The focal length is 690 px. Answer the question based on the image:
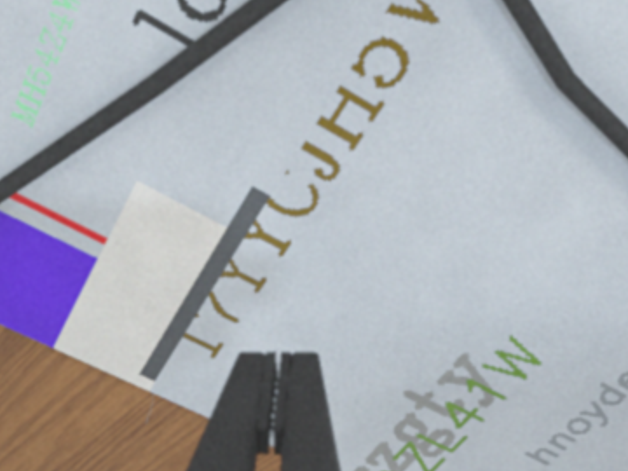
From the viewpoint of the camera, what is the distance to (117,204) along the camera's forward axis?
19.9 centimetres

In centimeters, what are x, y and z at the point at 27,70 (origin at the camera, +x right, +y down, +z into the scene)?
(-7.3, -4.2, 18.1)

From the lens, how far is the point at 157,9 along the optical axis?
17.0cm

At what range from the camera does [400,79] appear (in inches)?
6.84

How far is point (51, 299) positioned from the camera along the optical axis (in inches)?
8.57

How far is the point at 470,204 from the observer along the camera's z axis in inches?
7.47

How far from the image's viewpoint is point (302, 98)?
17.8cm

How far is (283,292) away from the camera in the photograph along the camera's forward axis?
8.25 inches

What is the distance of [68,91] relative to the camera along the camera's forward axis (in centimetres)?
18.3

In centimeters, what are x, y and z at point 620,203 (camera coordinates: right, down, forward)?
(8.3, -0.9, 18.6)

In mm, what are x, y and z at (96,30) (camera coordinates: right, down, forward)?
(-53, -50, 174)

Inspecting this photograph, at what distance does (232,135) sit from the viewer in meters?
0.185
